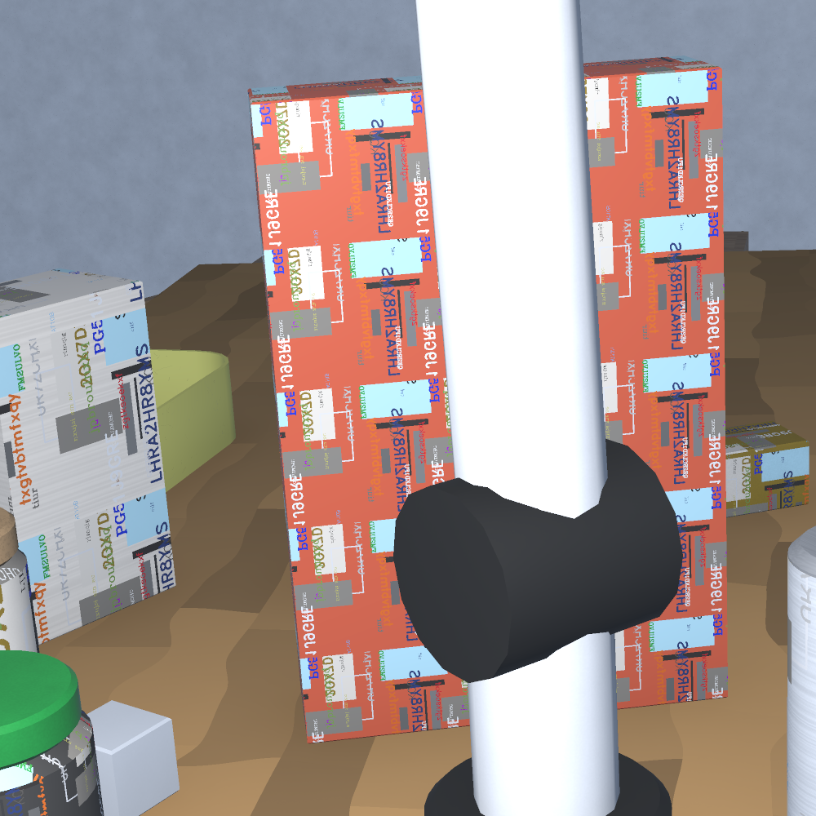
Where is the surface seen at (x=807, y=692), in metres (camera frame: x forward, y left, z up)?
(0.574, -0.134, -0.095)

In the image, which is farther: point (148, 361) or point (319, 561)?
point (148, 361)

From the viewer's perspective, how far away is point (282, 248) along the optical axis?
68.1 cm

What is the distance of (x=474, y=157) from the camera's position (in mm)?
536

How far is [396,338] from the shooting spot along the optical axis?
697 millimetres

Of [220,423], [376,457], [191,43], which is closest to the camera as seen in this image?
[376,457]

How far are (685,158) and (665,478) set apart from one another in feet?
0.446

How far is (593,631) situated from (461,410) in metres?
0.089

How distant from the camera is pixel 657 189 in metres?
0.692

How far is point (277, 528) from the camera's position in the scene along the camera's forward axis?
1.002 meters

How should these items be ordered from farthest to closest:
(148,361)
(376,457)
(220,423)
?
(220,423)
(148,361)
(376,457)

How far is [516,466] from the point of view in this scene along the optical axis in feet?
1.838

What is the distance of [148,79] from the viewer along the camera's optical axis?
3661 millimetres

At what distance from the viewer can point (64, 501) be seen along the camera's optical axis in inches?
33.87

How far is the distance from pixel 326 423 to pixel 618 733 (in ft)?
0.608

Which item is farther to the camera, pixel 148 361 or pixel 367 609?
pixel 148 361

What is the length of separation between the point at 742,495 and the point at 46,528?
388 mm

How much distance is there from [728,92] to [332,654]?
9.287ft

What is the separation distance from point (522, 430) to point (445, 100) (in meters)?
0.109

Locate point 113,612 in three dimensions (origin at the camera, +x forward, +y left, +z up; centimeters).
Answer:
(89.5, 15.4, -10.7)

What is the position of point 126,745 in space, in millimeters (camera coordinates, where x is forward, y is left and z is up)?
(682, 112, -134)

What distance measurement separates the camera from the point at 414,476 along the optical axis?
714 millimetres
